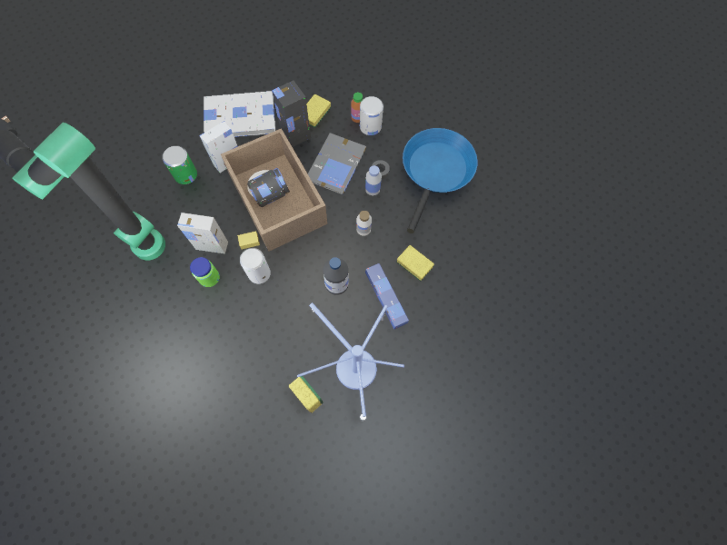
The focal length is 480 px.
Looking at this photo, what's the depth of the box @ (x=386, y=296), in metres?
1.4 m
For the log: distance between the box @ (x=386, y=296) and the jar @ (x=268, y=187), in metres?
0.5 m
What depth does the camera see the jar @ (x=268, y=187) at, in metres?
1.4 m
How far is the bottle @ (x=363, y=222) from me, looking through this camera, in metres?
1.4 m
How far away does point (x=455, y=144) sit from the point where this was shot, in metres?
1.6 m
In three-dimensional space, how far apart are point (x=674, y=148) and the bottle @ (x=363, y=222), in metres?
1.1 m
